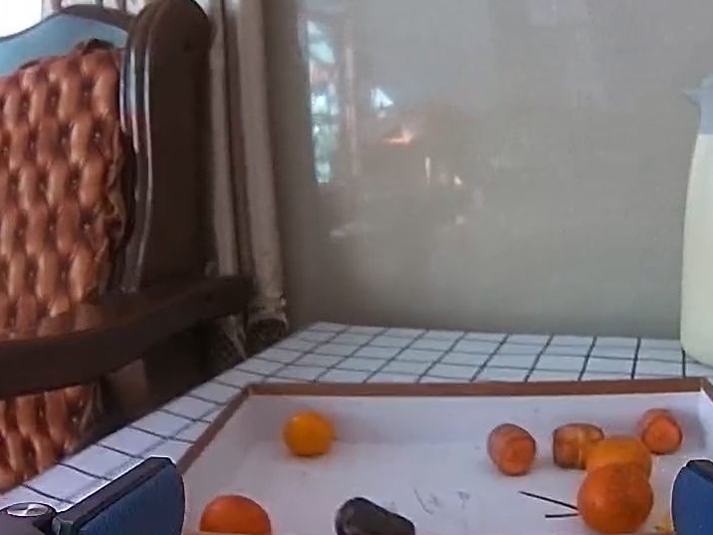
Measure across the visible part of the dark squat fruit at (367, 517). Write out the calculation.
Physical size: about 3.8 cm
Edge pixels: (335, 517), (407, 519)
Apparent size = sqrt((407 - 335)^2 + (519 - 517)^2) = 72 px
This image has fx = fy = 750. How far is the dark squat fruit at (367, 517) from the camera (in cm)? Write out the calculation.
Depth = focal length * physical size / apparent size = 750 * 3.8 / 72 = 39.6 cm
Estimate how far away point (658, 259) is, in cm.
79.2
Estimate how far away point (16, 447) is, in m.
0.78
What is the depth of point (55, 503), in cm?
42.8
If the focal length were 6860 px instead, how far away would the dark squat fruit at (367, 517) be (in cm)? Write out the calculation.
Depth = focal length * physical size / apparent size = 6860 * 3.8 / 72 = 362.1 cm
